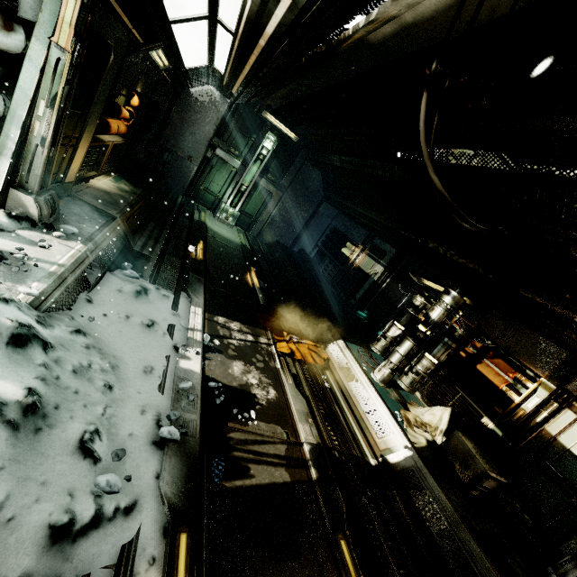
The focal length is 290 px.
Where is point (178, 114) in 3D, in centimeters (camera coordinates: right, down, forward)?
(-405, -646, 1068)

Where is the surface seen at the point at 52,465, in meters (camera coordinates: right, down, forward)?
(-1.61, 1.21, 1.97)

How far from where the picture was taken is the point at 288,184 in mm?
12781

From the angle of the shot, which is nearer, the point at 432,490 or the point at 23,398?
the point at 23,398

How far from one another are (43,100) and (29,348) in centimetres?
262

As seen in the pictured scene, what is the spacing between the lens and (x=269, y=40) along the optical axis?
390 centimetres

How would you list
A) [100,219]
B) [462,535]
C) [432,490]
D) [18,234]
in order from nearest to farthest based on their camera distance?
[18,234]
[462,535]
[432,490]
[100,219]

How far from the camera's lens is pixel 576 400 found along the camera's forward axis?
4.68m

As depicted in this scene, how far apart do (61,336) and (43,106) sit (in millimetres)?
2456

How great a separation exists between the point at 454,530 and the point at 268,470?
2.63 meters

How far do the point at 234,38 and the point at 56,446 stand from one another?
585cm

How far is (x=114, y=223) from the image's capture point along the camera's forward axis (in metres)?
5.12

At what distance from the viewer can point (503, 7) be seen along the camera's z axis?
102 inches

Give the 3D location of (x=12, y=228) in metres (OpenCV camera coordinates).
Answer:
(-3.22, -0.70, 3.36)

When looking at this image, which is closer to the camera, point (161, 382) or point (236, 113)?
point (161, 382)

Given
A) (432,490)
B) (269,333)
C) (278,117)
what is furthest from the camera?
(278,117)

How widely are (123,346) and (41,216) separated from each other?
6.65ft

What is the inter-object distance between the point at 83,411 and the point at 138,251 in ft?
13.1

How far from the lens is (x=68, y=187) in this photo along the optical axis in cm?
486

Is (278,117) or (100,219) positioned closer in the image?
(100,219)

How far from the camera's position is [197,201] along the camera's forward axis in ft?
40.2

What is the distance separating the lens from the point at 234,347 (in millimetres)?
4887

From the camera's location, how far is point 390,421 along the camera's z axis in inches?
200
